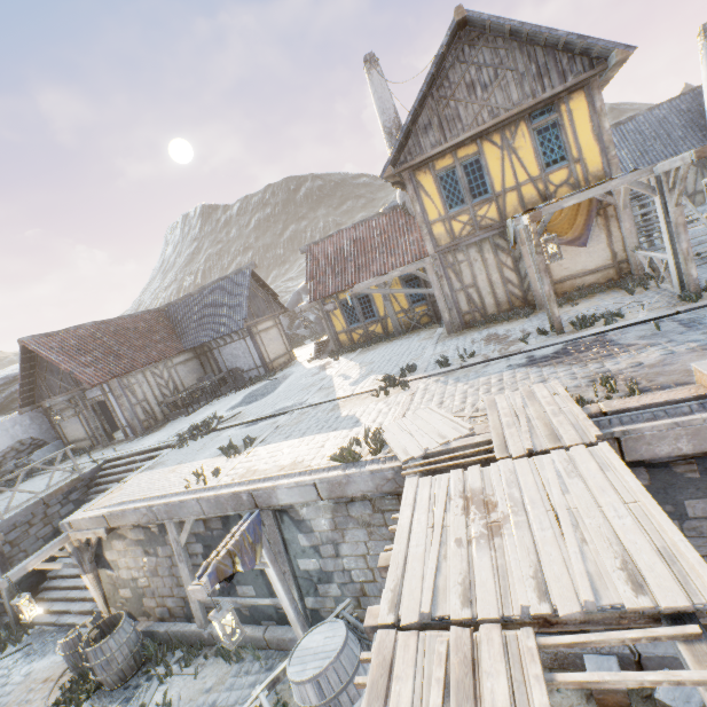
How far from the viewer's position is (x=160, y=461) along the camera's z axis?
1175 centimetres

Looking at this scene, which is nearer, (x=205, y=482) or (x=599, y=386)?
(x=599, y=386)

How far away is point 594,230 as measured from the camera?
36.8ft

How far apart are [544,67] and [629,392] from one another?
33.0 ft

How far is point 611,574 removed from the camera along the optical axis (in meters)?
2.71

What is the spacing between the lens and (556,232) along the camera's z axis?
1139cm

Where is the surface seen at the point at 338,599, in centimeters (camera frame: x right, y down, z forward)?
(-28, 459, 688)

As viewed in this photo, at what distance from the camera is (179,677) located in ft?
25.4

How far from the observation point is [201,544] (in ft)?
26.6

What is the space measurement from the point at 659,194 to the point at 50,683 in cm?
1814

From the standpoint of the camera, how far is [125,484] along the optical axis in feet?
35.4

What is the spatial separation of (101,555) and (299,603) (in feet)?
19.8

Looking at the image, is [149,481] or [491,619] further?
[149,481]

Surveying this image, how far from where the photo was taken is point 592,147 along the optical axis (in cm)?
1061

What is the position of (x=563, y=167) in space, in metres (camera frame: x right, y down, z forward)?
(6.33, -5.61, 10.97)

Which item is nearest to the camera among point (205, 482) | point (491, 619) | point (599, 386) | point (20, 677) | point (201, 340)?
point (491, 619)

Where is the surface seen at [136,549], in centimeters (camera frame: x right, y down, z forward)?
(-526, 475, 899)

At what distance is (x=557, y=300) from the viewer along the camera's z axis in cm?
1140

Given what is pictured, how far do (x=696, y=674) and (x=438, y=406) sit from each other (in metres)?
5.58

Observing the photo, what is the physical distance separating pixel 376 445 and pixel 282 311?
17654 mm

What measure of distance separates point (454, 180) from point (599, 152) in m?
4.13

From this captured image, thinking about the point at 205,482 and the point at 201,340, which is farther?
the point at 201,340

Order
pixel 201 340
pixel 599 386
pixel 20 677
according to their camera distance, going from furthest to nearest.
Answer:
1. pixel 201 340
2. pixel 20 677
3. pixel 599 386
